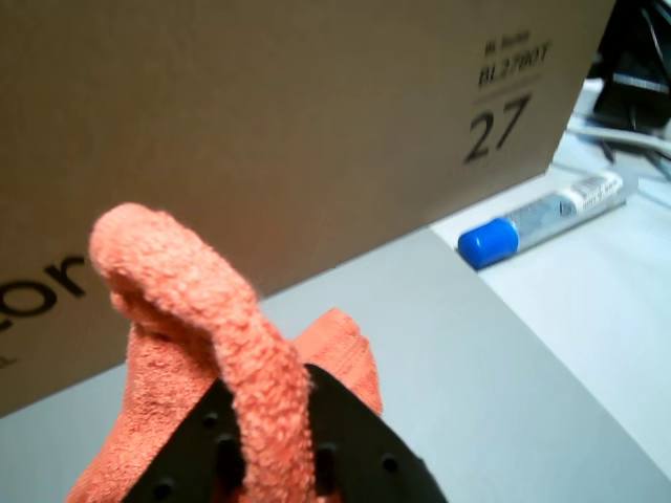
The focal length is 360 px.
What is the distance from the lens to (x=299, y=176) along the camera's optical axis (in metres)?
0.191

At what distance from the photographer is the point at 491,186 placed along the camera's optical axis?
0.881ft

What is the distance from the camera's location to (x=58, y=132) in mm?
132

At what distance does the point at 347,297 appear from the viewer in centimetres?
24.8

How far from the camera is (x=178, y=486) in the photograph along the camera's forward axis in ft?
0.235

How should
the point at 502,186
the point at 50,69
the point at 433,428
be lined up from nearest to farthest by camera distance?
the point at 50,69 → the point at 433,428 → the point at 502,186

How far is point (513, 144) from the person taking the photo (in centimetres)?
24.5

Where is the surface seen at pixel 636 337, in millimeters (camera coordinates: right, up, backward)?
(188, -36, -205)

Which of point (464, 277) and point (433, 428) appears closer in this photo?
point (433, 428)

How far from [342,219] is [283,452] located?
16.6cm

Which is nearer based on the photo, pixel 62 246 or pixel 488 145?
pixel 62 246

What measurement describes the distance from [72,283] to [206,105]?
0.110 m

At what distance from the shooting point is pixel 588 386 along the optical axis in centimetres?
19.5

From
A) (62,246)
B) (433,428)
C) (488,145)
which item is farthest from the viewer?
(488,145)

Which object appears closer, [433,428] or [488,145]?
[433,428]

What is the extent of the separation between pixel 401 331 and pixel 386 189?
0.090 m

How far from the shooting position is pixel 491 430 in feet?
0.619

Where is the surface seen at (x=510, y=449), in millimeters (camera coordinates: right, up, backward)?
(102, -87, -183)

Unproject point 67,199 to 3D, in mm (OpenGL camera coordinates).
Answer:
(-99, 31, -151)

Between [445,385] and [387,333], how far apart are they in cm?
4.3

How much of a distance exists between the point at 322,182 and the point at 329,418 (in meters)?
0.142

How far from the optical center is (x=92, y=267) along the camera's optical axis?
17.9cm

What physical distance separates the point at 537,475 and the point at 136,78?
0.242m
